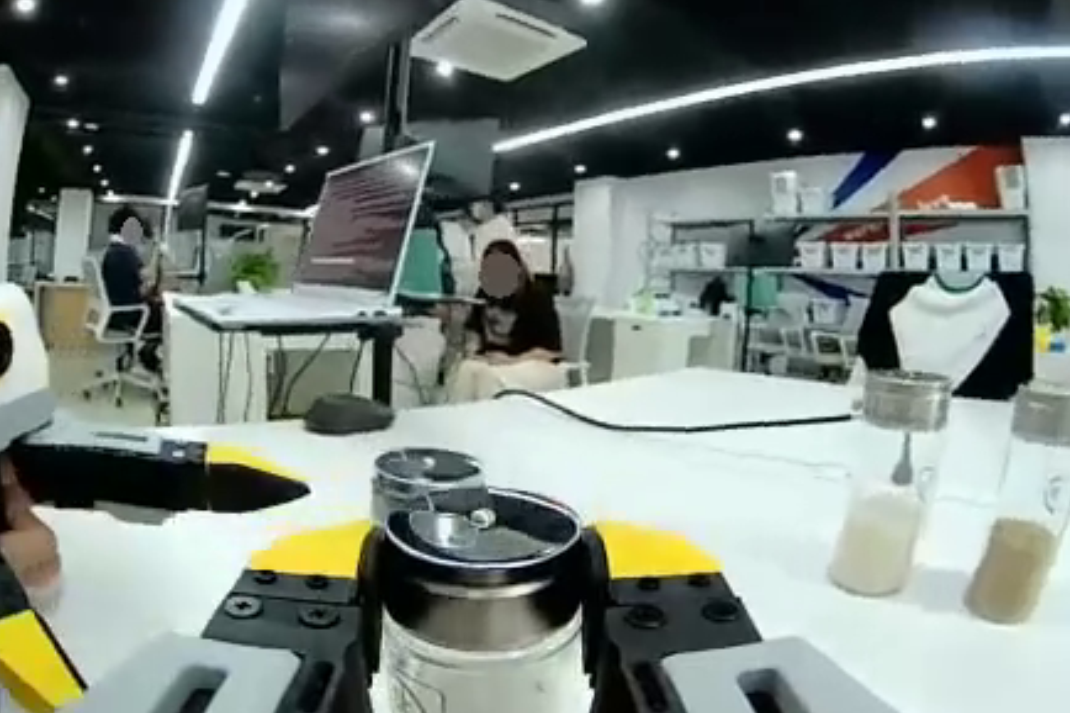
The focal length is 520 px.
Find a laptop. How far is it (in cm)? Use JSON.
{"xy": [348, 270], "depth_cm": 78.0}
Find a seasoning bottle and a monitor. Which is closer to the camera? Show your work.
Seasoning bottle: at (901, 423), depth ~ 19.3 cm
Monitor: at (371, 201), depth ~ 79.2 cm
Depths: 19.3 < 79.2
Answer: seasoning bottle
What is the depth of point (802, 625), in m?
0.18
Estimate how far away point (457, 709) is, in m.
0.09
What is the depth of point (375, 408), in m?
0.54
